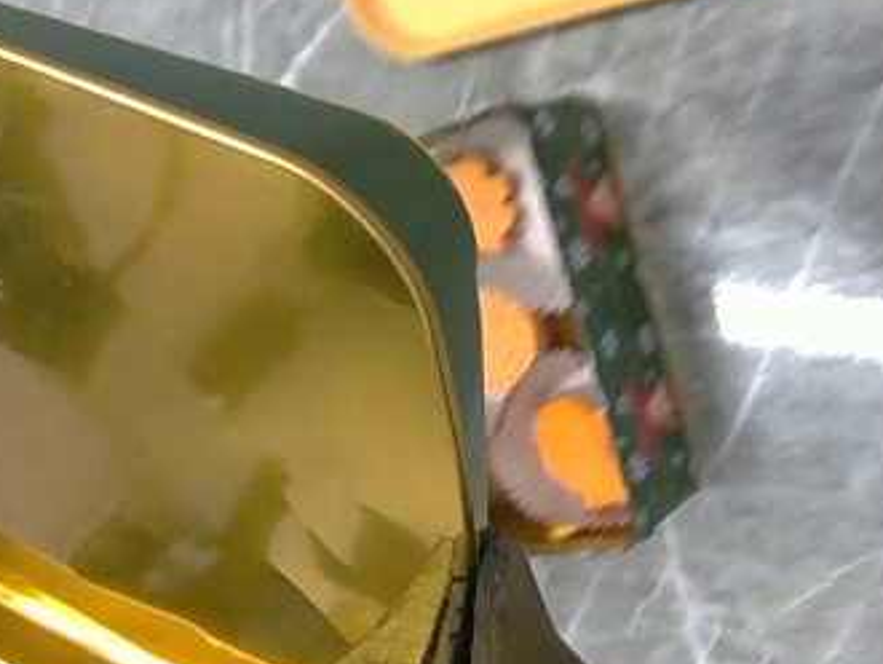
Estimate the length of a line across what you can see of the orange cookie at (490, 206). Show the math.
Real span ≈ 3.8 cm
Opposite edges: (471, 157), (505, 244)
Apparent span = √((505 - 471)² + (244 - 157)²) = 93 px
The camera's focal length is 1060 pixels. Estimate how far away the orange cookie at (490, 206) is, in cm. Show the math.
Depth = focal length × real span / apparent span = 1060 × 3.8 / 93 = 43.3 cm
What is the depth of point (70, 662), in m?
0.25
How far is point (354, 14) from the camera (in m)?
0.43
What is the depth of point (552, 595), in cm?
50.0
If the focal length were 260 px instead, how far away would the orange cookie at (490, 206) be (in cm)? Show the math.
Depth = focal length × real span / apparent span = 260 × 3.8 / 93 = 10.6 cm
